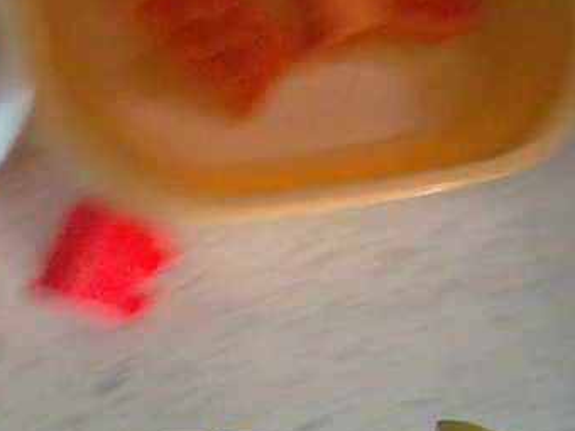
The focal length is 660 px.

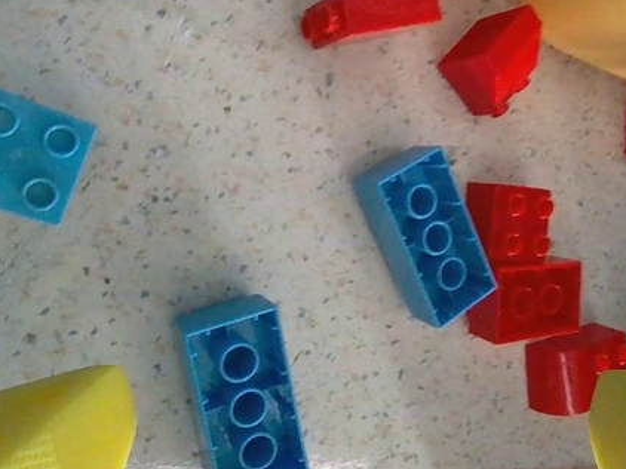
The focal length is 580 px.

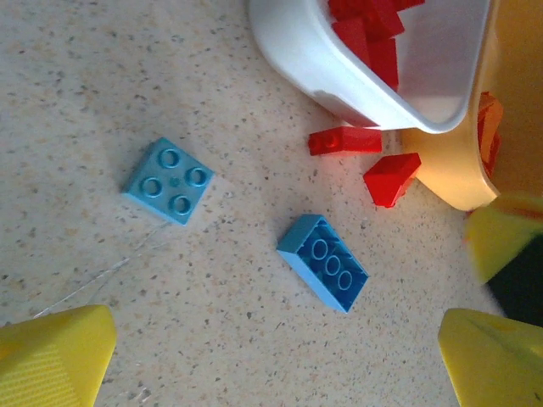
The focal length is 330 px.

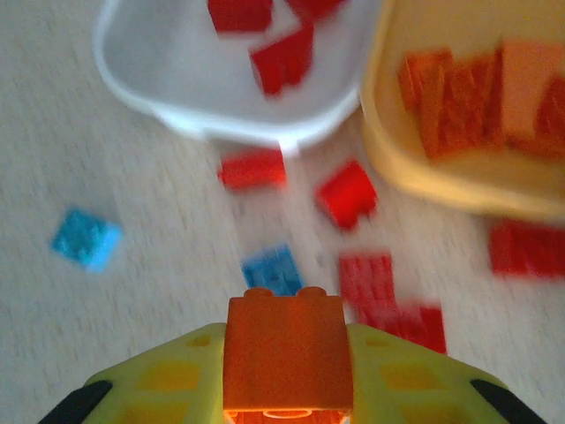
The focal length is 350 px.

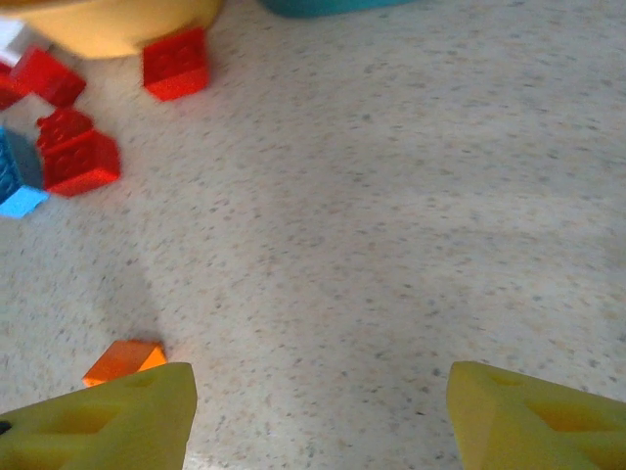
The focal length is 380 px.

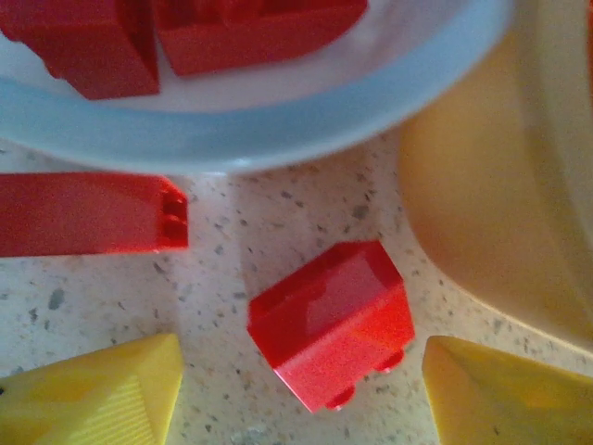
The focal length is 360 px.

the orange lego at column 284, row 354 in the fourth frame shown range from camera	7.8 cm
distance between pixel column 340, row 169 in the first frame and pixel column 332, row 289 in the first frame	4.3 cm
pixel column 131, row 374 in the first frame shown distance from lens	22.2 cm
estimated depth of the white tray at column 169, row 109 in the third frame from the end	18.7 cm
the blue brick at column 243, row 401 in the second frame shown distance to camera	20.2 cm
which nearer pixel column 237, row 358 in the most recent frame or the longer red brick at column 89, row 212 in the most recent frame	the longer red brick at column 89, row 212 in the most recent frame
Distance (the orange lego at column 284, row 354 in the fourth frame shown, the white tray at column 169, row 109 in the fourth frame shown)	15.4 cm
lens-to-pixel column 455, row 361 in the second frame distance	25.6 cm
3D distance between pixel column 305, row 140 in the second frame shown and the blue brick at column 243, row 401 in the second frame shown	9.5 cm
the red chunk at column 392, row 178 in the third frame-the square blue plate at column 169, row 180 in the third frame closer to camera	the square blue plate
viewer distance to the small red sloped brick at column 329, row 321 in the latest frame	7.1 cm
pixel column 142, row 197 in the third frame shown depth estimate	14.9 cm
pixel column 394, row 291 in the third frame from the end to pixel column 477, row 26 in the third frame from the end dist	20.3 cm
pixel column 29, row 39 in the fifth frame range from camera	30.5 cm
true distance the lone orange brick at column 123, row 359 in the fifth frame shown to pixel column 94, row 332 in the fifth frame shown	5.3 cm
